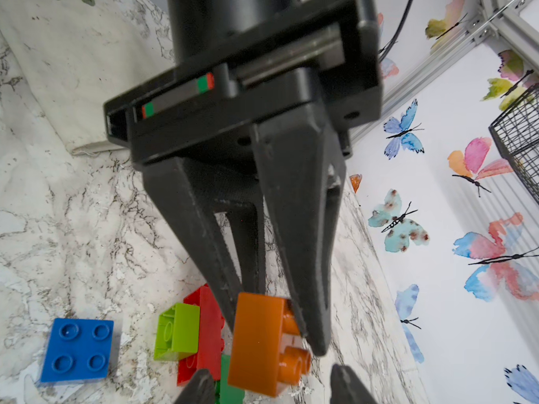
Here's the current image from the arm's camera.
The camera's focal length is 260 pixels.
* **the orange brick at (271, 361) width estimate:** 3 centimeters
* **sensor-to-orange brick at (271, 361) distance:** 9 centimeters
* **the lime green brick at (177, 337)/the blue brick at (77, 357) closer to camera:** The blue brick
